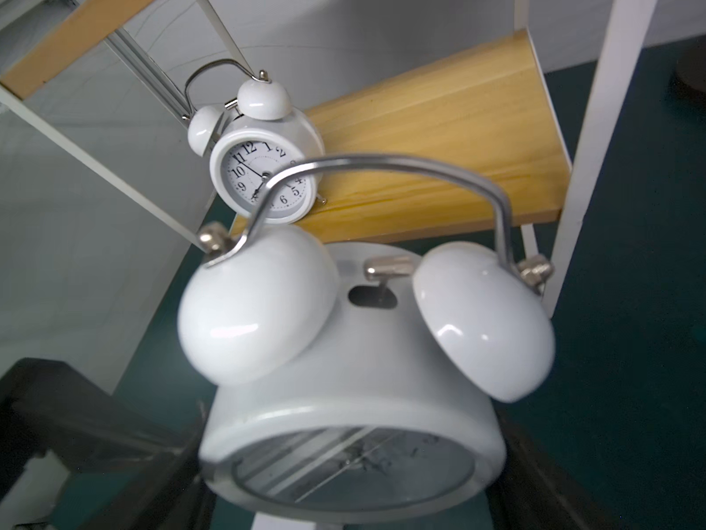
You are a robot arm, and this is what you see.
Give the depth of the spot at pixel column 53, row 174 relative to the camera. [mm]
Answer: Around 467 millimetres.
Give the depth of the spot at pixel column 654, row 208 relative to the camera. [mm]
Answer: Around 319 millimetres.
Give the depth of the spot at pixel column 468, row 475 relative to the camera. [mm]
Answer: Around 82 millimetres.
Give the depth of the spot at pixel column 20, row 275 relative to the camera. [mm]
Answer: Around 434 millimetres.
